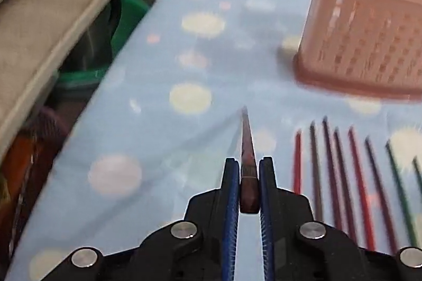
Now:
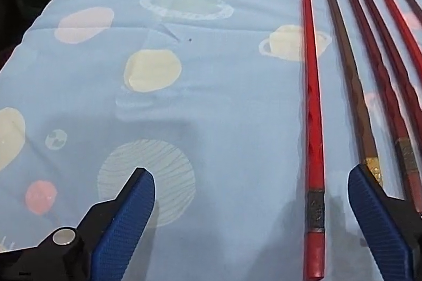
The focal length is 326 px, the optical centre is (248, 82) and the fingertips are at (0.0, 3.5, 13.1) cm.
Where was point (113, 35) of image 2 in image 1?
[143, 197]
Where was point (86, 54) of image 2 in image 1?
[121, 213]
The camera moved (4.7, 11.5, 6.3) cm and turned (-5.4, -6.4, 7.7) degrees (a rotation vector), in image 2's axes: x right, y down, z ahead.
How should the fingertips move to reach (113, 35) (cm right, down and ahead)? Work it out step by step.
Same point in image 1: (143, 197)
Lens distortion: too large to triangulate
Depth: about 21.1 cm
Right of the camera: about -9.4 cm
Down from the camera: about -3.3 cm
From the fingertips = (right, down, depth) - fingertips = (-9.4, -3.3, 21.1) - (0.0, 3.5, 13.1) = (-9.4, -6.8, 8.0) cm
Between the fingers? no
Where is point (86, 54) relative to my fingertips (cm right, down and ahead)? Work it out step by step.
Same point in image 1: (121, 213)
Lens distortion: too large to triangulate
Depth: about 19.9 cm
Right of the camera: about -10.8 cm
Down from the camera: about -1.9 cm
From the fingertips = (right, down, depth) - fingertips = (-10.8, -1.9, 19.9) - (0.0, 3.5, 13.1) = (-10.8, -5.4, 6.8) cm
Between the fingers? no
